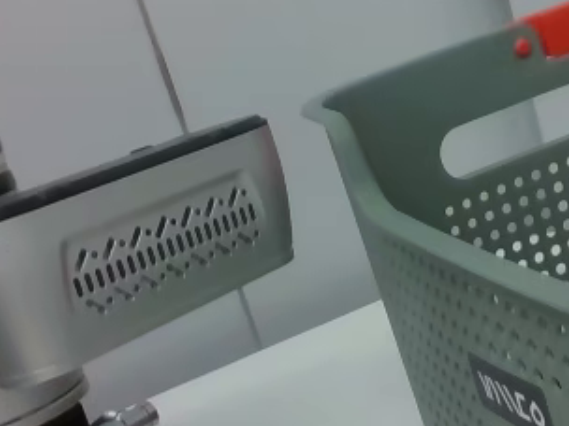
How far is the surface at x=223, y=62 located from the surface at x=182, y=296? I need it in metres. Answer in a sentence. A straight line from the surface at x=223, y=62 to the surface at x=182, y=296 would be 0.449 meters long.
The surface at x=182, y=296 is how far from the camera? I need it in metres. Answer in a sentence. The scene depth at the surface at x=182, y=296 is 0.344 meters.
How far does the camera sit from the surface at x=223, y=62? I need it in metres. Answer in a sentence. The surface at x=223, y=62 appears at a camera distance of 0.774 meters.
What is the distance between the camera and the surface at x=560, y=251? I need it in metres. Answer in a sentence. The surface at x=560, y=251 appears at a camera distance of 0.566 meters.
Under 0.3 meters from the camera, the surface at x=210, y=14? no
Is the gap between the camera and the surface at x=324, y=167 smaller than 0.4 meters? no
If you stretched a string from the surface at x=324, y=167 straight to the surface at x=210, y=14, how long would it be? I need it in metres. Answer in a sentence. The Euclidean distance from the surface at x=324, y=167 to the surface at x=210, y=14 measures 0.134 meters.
